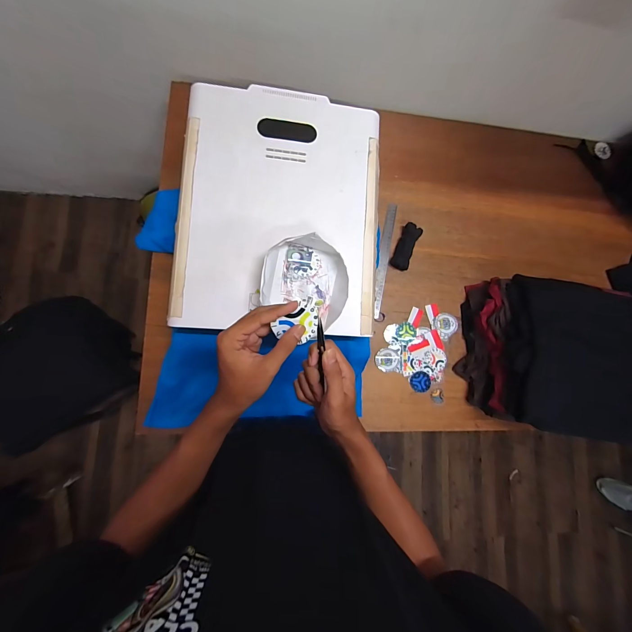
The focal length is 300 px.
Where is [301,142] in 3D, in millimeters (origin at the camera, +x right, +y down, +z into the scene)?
(-31, -366, 628)

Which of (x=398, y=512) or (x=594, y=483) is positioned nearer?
(x=398, y=512)

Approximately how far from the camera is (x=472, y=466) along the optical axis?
62.50 inches

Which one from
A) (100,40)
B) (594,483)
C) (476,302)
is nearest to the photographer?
(476,302)

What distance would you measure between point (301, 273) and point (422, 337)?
398mm

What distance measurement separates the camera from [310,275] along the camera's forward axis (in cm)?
59.4

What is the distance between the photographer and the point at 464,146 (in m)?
0.879

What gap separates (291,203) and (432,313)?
47.0 centimetres

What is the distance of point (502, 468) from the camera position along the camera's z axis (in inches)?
63.96

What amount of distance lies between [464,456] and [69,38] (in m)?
2.589

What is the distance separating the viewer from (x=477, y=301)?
0.776m

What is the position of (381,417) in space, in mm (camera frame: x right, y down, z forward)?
(164, 255, 750)

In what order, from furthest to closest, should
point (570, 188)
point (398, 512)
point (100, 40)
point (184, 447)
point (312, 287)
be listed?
point (100, 40) > point (570, 188) > point (312, 287) > point (398, 512) > point (184, 447)

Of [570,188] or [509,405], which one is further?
[570,188]

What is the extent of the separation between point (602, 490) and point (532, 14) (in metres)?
2.210

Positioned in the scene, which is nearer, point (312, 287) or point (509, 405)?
point (312, 287)

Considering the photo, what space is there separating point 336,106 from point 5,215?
1740 millimetres

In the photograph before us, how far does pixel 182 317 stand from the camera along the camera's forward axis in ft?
1.834

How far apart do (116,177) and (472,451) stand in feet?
7.761

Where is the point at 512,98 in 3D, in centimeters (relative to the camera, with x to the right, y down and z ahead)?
(53.8, -59.6, 81.9)

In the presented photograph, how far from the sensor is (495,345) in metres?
0.740

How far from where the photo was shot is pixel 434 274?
816 mm

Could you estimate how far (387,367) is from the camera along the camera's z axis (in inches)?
30.31
